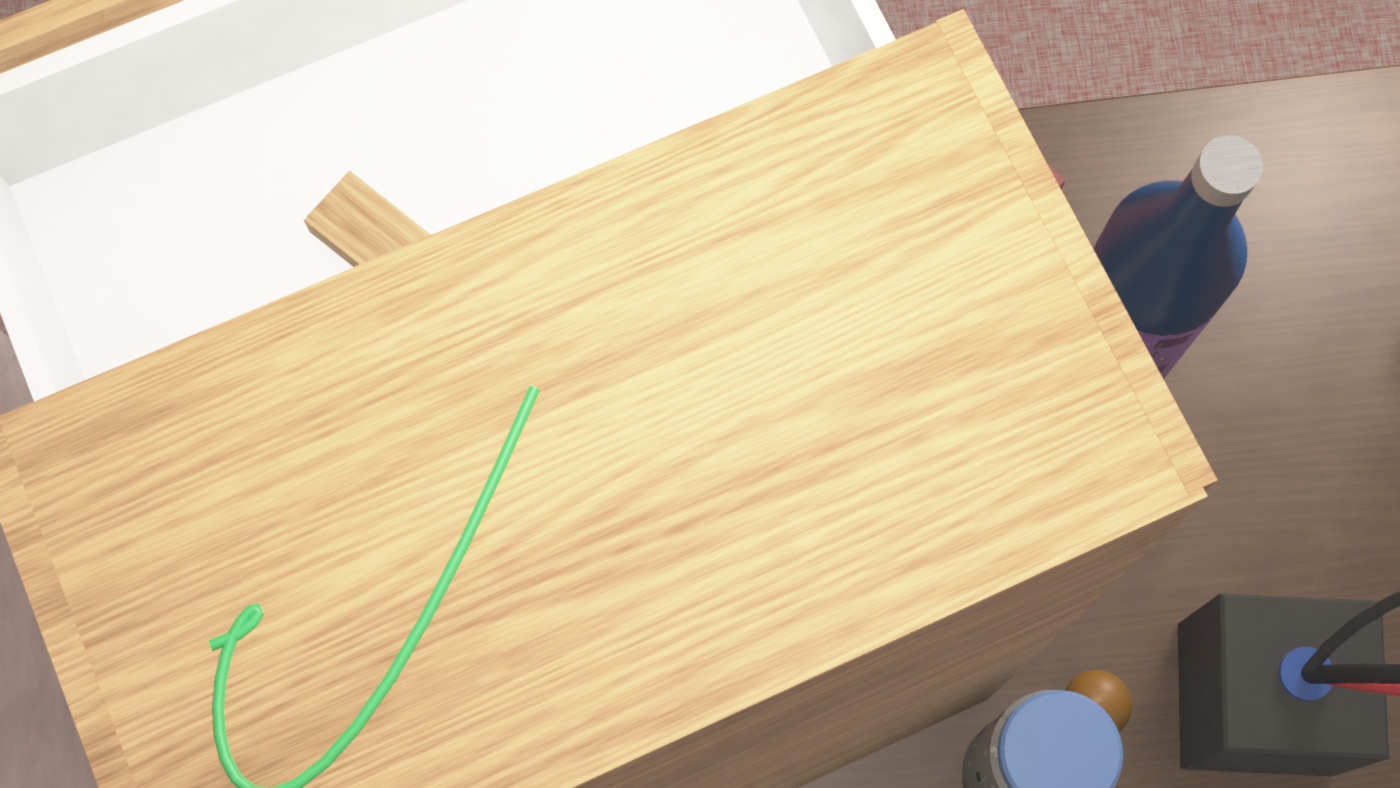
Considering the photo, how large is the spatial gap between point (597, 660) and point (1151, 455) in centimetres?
20.1

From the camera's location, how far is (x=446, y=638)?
677 mm

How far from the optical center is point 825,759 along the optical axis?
1066 millimetres

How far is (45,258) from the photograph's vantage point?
0.820m

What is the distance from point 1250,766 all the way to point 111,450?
71.7 centimetres

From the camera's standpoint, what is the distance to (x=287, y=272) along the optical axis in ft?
2.686

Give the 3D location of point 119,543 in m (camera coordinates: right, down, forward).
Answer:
(-0.195, 0.050, 0.686)

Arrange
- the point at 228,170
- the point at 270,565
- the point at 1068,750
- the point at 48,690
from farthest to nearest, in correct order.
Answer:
the point at 48,690
the point at 1068,750
the point at 228,170
the point at 270,565

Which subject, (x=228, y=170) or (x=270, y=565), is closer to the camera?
(x=270, y=565)

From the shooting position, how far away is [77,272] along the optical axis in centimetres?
81.8

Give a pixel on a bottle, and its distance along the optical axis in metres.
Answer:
(1181, 247), 1.034 metres

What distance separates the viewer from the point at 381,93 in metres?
0.840

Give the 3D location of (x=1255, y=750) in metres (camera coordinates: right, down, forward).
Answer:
(0.297, 0.191, 1.091)

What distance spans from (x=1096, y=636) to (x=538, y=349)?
0.606 meters

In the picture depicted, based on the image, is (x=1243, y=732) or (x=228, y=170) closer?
(x=228, y=170)

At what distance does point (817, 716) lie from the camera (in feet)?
2.674

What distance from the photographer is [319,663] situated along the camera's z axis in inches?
26.57

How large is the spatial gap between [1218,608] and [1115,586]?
10.9cm
